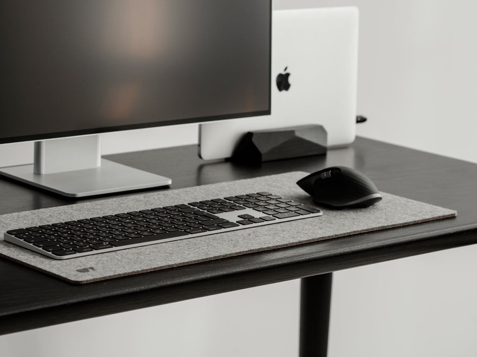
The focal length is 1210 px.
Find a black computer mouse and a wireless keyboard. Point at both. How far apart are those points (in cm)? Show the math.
Black computer mouse: pixel (340, 188), depth ≈ 162.6 cm
Wireless keyboard: pixel (158, 223), depth ≈ 152.2 cm
Offset in the image plane ≈ 24.7 cm
Depth offset = 162.6 − 152.2 = 10.4 cm
Distance = √(offset in the image plane² + depth offset²) = √(24.7² + 10.4²) = 26.8 cm
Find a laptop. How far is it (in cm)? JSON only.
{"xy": [302, 80], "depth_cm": 201.4}
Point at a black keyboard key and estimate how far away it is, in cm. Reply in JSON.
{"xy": [148, 238], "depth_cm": 146.7}
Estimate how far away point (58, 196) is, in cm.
170.9
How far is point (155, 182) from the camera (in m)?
1.766
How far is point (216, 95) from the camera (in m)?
1.850
